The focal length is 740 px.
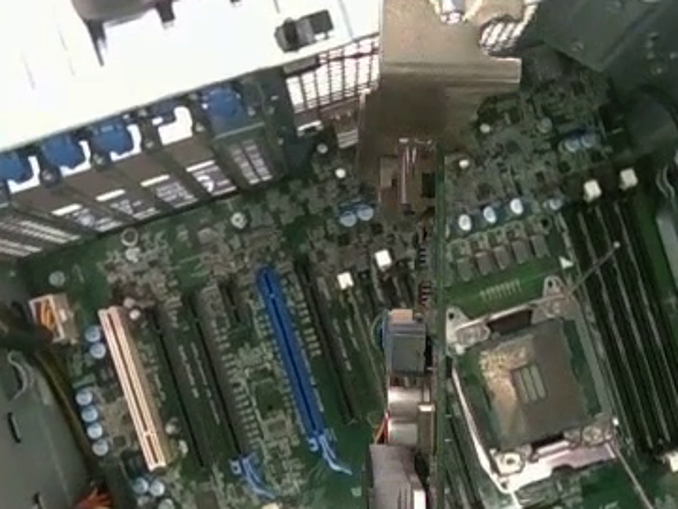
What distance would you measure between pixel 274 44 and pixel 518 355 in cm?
21.5

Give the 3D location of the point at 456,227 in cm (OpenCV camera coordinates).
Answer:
(6.2, -1.4, 39.4)

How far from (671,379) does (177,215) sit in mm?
277

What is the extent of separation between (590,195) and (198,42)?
0.218 m

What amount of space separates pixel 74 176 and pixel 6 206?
0.030 m

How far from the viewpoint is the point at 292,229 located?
39.7 centimetres

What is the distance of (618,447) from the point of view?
37.8 centimetres

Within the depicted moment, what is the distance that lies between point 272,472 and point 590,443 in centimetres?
16.9

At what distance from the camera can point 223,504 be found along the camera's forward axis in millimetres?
382

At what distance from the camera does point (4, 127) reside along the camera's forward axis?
9.86 inches

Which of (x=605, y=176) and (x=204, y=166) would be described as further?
(x=605, y=176)

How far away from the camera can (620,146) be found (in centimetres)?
39.7

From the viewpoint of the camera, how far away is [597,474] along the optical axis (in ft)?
1.245

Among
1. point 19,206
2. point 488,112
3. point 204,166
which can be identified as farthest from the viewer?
point 488,112

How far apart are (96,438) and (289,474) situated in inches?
4.01

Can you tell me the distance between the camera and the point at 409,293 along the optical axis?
0.391 meters

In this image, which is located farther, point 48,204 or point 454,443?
point 454,443

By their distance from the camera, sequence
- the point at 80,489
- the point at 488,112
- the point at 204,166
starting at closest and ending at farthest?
the point at 204,166 → the point at 80,489 → the point at 488,112

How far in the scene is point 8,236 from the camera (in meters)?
0.338

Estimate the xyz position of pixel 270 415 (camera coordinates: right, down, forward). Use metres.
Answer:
(-0.036, 0.085, 0.387)

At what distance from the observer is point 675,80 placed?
0.337m

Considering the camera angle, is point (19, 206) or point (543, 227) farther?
point (543, 227)

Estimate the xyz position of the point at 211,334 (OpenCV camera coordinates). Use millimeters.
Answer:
(-67, 43, 392)
